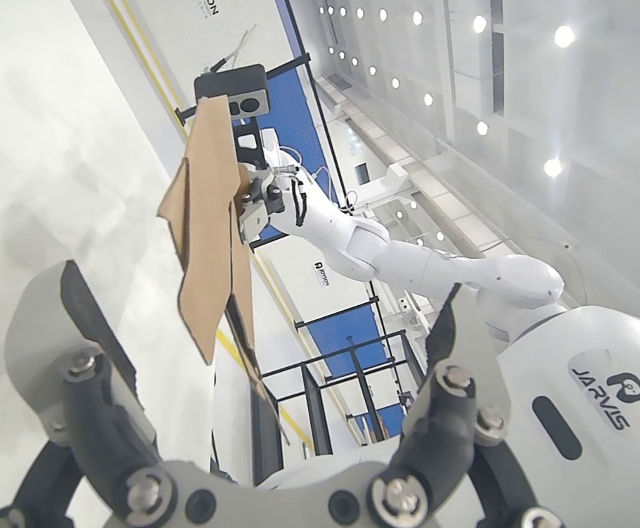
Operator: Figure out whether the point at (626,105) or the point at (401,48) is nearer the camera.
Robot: The point at (626,105)
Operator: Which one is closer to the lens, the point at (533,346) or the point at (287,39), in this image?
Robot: The point at (533,346)
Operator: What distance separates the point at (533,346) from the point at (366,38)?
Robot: 719 centimeters
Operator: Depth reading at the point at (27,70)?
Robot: 29 centimeters
